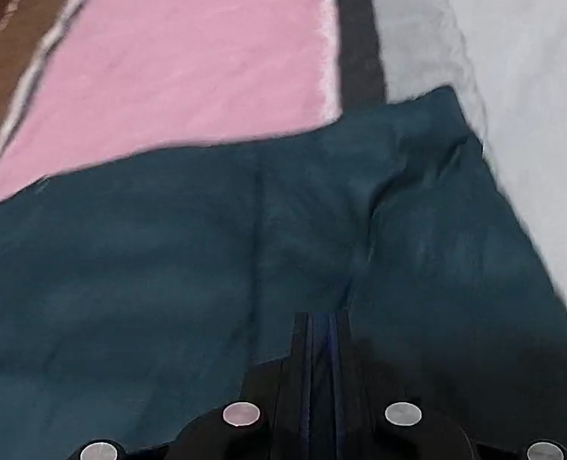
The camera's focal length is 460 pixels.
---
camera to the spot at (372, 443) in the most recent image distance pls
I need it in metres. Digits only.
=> 0.073
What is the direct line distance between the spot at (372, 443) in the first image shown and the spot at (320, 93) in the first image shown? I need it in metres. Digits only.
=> 0.229
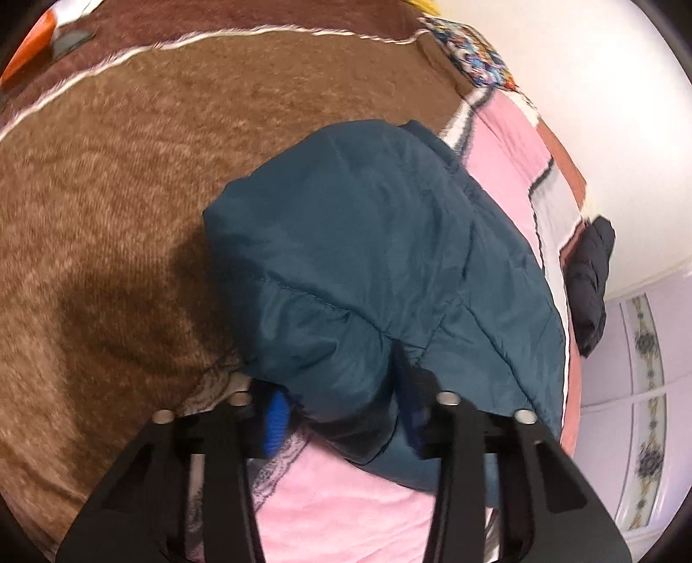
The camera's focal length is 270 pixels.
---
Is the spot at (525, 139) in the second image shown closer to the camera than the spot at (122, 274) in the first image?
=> No
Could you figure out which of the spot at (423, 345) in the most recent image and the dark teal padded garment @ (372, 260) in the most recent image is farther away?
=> spot at (423, 345) in the most recent image
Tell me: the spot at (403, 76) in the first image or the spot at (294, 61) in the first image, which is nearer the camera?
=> spot at (403, 76) in the first image
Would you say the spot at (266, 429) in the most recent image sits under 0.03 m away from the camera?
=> No
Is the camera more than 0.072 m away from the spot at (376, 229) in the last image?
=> Yes
